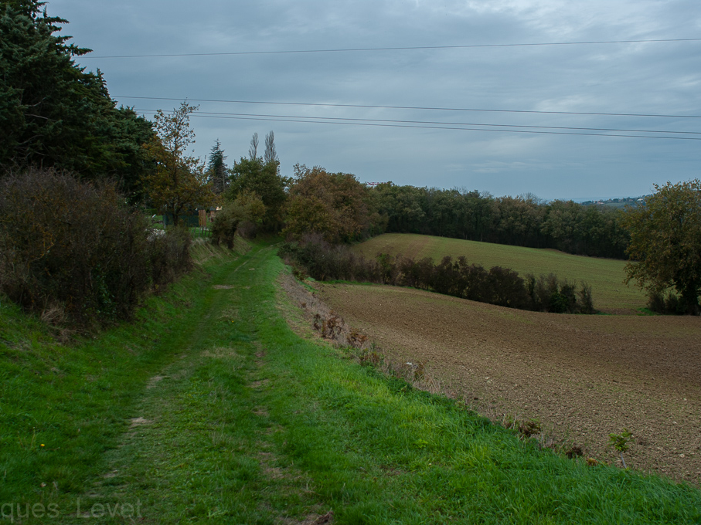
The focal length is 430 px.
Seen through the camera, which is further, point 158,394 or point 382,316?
point 382,316

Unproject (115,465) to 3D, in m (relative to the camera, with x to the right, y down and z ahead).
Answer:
(-2.78, 2.40, 5.10)

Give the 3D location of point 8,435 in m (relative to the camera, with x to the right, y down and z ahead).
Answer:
(-4.06, 2.06, 5.10)

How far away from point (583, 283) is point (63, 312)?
40718 millimetres

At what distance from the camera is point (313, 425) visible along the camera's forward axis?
6.52m

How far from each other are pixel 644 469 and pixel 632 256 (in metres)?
39.1

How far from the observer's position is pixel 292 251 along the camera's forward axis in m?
40.8

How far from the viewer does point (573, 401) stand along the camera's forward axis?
466 inches

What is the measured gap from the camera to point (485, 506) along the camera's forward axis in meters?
4.26

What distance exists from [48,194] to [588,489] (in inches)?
445

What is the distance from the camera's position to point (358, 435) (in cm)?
613

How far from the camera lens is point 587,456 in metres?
6.98

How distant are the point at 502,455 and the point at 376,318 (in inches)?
696

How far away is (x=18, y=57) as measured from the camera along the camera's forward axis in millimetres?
19743

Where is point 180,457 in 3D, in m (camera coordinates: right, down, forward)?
(-2.12, 2.43, 5.39)

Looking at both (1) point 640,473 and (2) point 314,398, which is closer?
(1) point 640,473

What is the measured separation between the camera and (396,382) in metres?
8.51

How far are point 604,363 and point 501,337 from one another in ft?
15.6

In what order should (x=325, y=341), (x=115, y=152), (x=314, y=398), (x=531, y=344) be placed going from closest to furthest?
(x=314, y=398) < (x=325, y=341) < (x=531, y=344) < (x=115, y=152)

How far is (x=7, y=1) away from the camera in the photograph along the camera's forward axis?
24.6 metres

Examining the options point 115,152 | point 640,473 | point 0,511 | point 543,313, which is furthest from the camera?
point 543,313

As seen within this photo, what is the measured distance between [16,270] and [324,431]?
7.27m

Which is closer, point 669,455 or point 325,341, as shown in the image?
point 669,455
